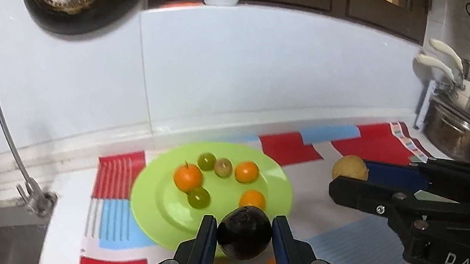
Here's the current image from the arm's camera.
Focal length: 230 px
**What's the actual width across the dark plum seen at column 244, row 237 in inches? Digits only.**
1.2

